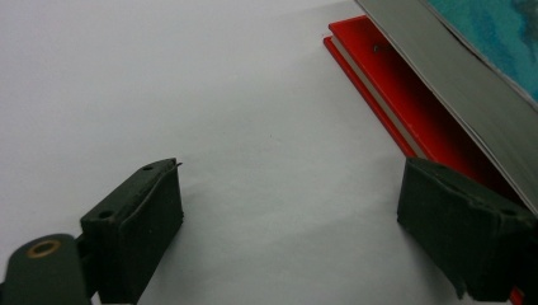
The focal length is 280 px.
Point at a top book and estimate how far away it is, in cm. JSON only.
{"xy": [495, 115], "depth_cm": 7.6}
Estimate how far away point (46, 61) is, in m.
0.14
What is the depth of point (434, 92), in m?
0.09
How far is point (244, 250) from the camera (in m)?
0.10
